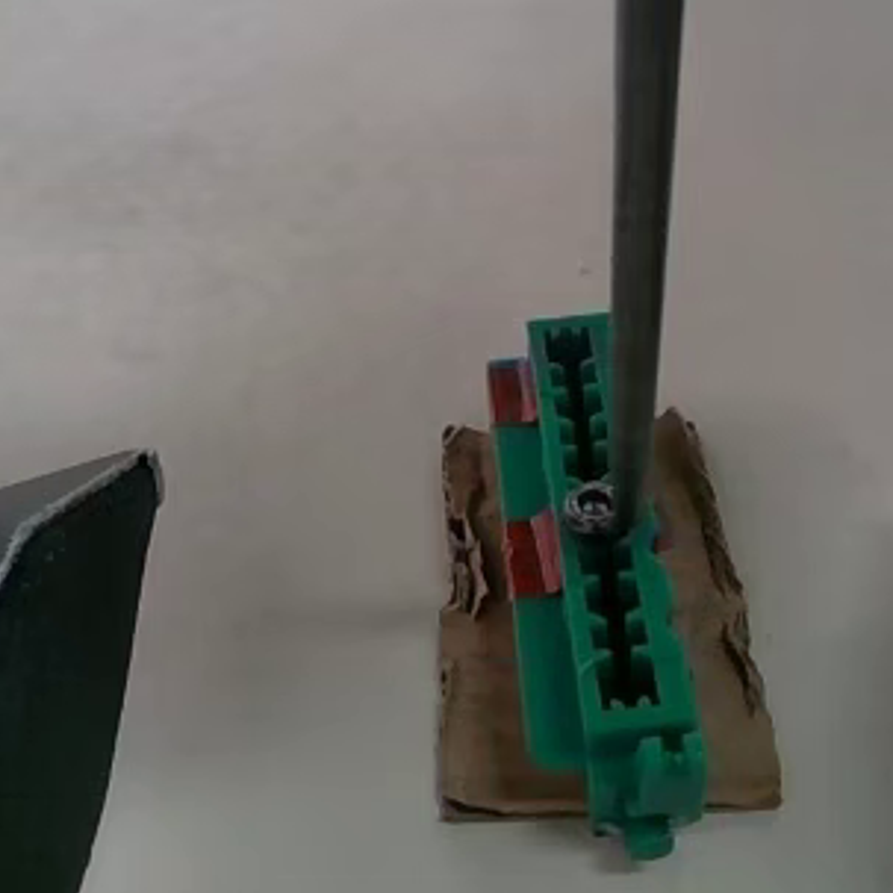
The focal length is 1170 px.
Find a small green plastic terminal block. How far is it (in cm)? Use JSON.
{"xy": [605, 685], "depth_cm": 9.2}
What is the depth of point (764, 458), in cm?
12.0
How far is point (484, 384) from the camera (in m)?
0.130
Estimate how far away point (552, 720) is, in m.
0.096
